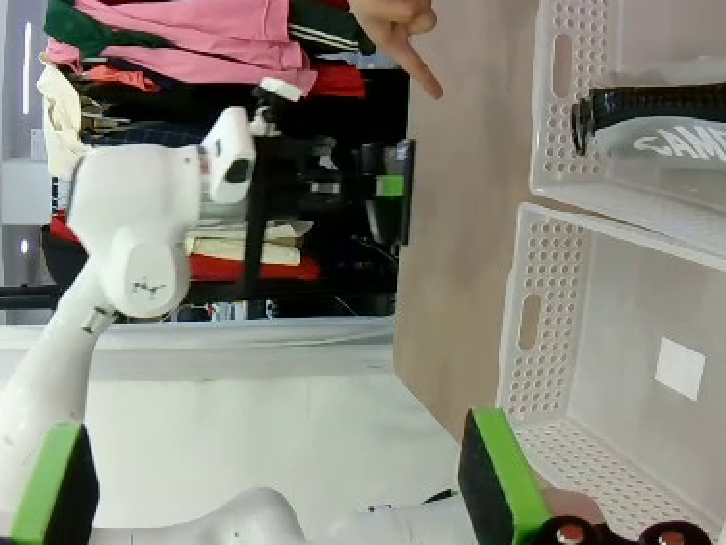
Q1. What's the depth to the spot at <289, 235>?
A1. Around 206.9 cm.

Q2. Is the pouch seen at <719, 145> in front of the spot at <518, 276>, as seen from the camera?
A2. Yes.

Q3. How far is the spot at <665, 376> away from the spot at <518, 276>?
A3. Around 15.3 cm.

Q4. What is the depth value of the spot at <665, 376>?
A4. Around 51.1 cm.

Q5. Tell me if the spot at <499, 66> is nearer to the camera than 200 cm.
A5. Yes.

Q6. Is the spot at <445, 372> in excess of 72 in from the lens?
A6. No.

